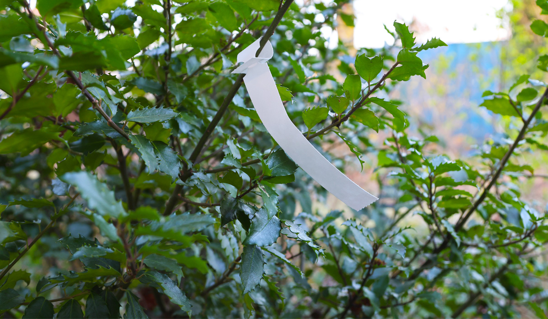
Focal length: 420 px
Question: In the real world, how wide is the hanging paper tag?
Answer: 22 millimetres

Question: Estimate the camera's range to the hanging paper tag.
1: 185 millimetres
2: 390 millimetres
Answer: 2

Question: Which would be longer on a tape measure, the green leaf at (95,193) or the hanging paper tag?
1: the green leaf
2: the hanging paper tag
Answer: 2

Question: how far is it the hanging paper tag at (290,131) to the green leaf at (95,193)
1: 82 millimetres
2: 181 millimetres
Answer: 2

